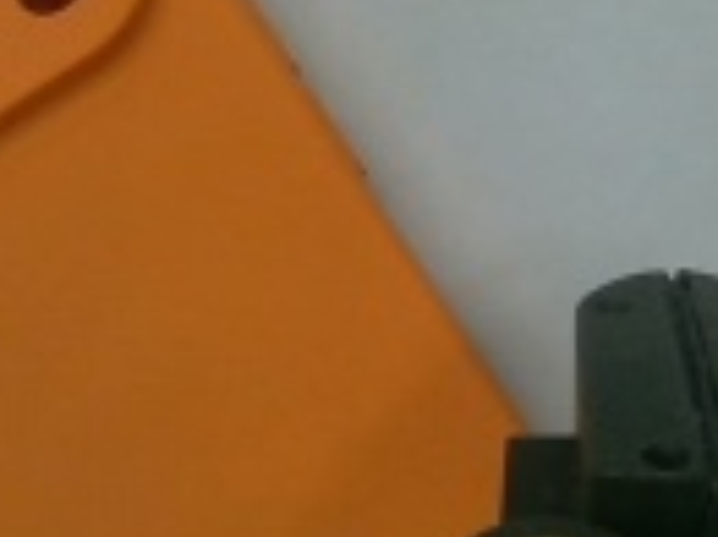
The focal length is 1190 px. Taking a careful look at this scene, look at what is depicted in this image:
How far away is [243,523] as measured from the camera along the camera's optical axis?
0.373ft

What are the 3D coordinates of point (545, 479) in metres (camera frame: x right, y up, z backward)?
(0.014, -0.015, -0.084)

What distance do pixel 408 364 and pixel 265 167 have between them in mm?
25

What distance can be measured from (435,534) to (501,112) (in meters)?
0.047

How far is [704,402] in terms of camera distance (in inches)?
3.19

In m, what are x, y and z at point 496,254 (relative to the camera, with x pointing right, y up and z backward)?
(0.015, 0.001, -0.124)

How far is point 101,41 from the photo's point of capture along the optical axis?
0.422ft

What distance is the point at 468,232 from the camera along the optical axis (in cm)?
12.6

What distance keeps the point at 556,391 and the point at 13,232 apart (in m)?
0.057

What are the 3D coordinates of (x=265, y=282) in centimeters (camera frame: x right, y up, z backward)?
(-0.9, -0.1, -11.9)

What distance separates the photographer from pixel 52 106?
0.427ft

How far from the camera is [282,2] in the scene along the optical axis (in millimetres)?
139

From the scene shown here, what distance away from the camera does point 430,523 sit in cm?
10.9

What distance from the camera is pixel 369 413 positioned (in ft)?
0.372

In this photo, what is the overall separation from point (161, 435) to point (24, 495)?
0.047 ft

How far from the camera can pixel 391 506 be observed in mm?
110
